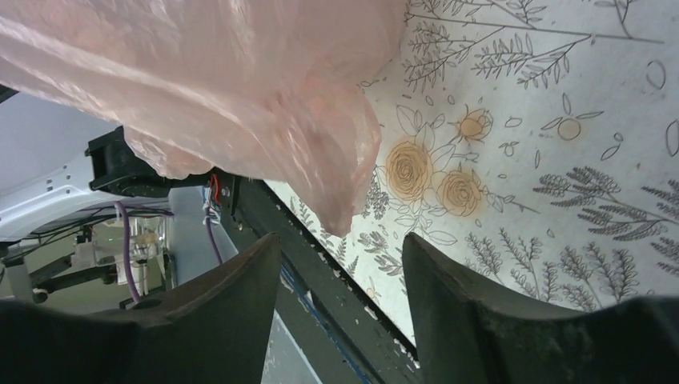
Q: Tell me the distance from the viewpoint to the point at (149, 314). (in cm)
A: 6 cm
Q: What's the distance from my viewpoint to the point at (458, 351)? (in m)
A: 0.08 m
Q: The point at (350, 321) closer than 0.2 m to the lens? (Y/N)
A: N
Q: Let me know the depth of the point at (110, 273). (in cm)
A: 128 cm
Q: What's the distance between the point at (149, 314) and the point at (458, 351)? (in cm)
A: 6 cm
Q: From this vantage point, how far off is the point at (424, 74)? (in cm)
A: 21 cm
